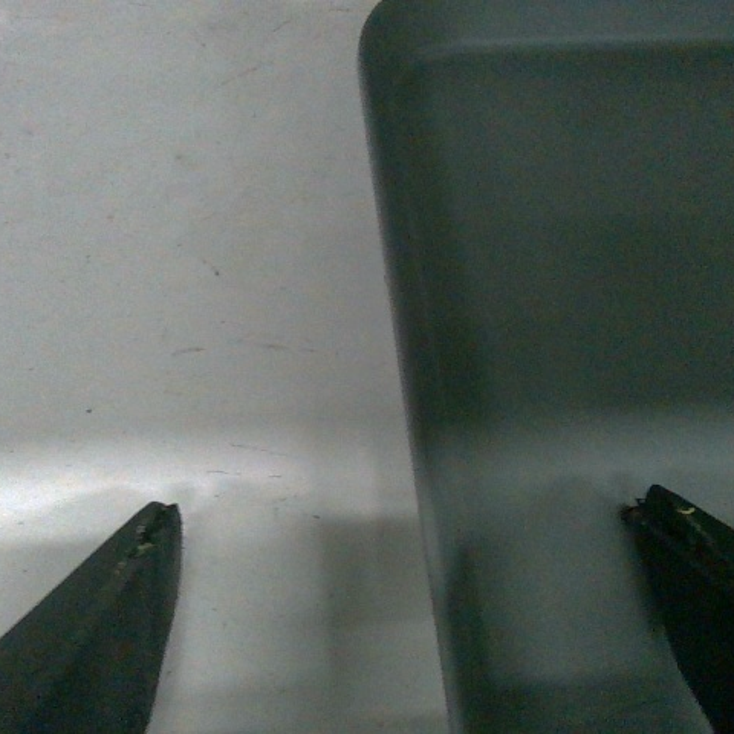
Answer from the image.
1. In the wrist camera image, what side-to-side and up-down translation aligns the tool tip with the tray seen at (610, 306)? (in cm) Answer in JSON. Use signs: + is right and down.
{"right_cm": 4.7, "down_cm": -1.8}
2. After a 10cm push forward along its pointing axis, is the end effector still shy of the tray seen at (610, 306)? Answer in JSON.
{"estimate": false}
